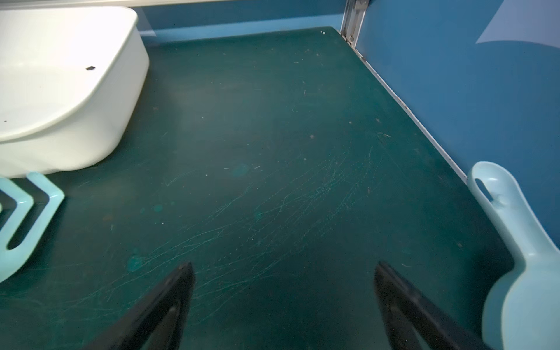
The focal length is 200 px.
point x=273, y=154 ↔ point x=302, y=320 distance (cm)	16
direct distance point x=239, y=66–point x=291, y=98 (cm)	12
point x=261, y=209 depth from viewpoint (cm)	20
